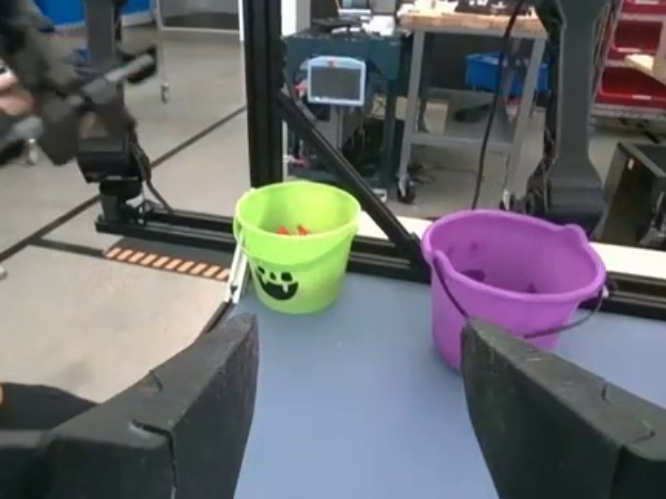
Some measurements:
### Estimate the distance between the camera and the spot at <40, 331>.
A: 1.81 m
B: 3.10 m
A

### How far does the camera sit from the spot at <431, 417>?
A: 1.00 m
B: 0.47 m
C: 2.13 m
B

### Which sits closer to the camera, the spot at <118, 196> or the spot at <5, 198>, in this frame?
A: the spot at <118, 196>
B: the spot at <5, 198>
A

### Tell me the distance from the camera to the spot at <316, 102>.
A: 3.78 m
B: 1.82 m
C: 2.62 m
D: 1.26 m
C

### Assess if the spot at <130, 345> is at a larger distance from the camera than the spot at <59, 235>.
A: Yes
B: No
B

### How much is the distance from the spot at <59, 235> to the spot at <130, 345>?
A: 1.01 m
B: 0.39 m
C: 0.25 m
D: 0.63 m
A

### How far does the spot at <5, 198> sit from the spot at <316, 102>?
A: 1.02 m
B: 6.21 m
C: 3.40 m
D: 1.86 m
D

